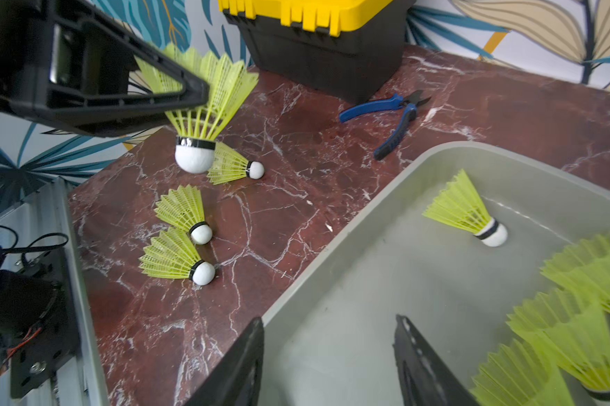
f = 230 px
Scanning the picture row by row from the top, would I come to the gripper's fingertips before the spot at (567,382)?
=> Yes.
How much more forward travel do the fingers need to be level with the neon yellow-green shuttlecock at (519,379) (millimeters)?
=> About 44 millimeters along the axis.
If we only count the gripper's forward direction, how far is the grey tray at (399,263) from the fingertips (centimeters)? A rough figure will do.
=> Approx. 14 centimeters.
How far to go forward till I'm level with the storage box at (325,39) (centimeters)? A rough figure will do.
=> Close to 34 centimeters.
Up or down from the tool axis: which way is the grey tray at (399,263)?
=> Go down.
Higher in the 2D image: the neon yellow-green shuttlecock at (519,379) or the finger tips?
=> In the 2D image, the finger tips appear higher than the neon yellow-green shuttlecock at (519,379).
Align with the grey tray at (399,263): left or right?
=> Right, that's it.
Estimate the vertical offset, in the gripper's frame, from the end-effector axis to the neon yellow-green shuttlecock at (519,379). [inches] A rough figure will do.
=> It's 5 inches down.
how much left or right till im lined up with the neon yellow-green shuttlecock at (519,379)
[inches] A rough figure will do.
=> Maybe 6 inches right.
